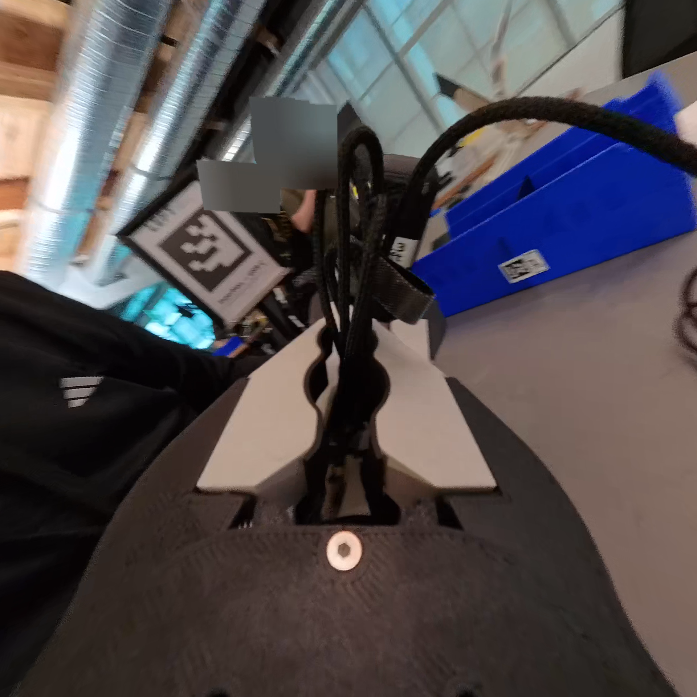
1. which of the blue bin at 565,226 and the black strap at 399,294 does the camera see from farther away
The blue bin sits farther back.
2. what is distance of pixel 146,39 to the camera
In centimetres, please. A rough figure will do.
I'd say 214 cm.
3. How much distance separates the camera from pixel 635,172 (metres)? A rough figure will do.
Pixel 635,172 sits about 0.24 m away.
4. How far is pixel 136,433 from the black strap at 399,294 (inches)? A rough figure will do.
Looks like 11 in.
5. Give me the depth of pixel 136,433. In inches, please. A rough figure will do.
Looks like 11 in.
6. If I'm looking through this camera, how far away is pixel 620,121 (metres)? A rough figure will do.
Approximately 0.07 m.
